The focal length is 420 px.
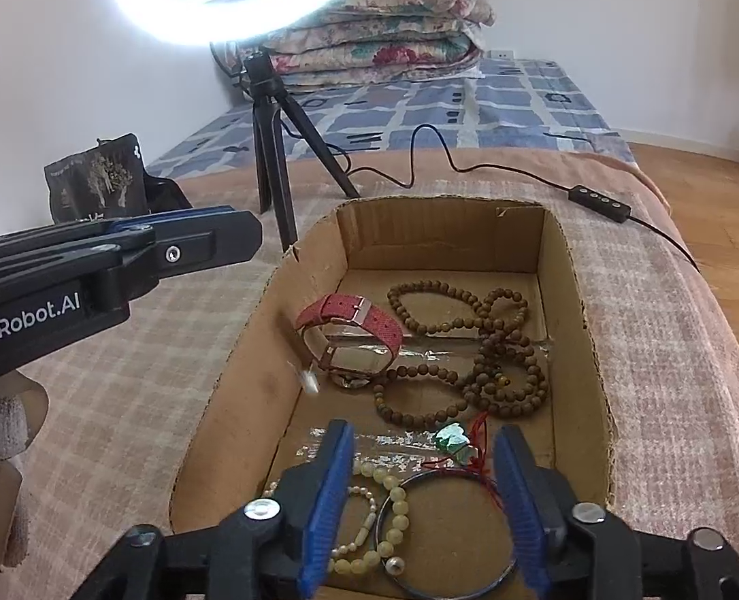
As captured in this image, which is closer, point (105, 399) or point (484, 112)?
point (105, 399)

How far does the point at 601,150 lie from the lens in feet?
1.75

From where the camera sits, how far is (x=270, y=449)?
0.22 metres

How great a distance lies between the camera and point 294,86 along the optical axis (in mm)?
1086

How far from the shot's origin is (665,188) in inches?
41.46

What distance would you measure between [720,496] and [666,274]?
19.7 centimetres

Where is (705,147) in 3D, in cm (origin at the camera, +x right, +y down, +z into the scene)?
(135.9, -66.4, 123.0)

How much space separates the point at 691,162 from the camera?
119.5cm

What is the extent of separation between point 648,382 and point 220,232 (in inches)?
9.79

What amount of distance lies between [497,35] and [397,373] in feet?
4.90

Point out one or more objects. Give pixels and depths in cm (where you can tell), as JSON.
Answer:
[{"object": "dark bangle", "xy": [483, 584]}, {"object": "red-strapped watch", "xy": [350, 318], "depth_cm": 22.2}, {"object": "pale bead bracelet", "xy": [367, 530]}, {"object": "open cardboard box", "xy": [441, 230], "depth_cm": 31.0}]

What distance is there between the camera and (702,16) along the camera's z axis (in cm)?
90.2

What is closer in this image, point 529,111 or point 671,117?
point 529,111

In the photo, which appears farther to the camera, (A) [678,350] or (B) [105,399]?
(B) [105,399]

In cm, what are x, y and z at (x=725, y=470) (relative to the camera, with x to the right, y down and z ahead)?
(19.6, 9.4, 15.5)

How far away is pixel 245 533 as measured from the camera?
0.221 feet

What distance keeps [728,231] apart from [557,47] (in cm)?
88.9

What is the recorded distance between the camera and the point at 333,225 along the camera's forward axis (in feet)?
1.04
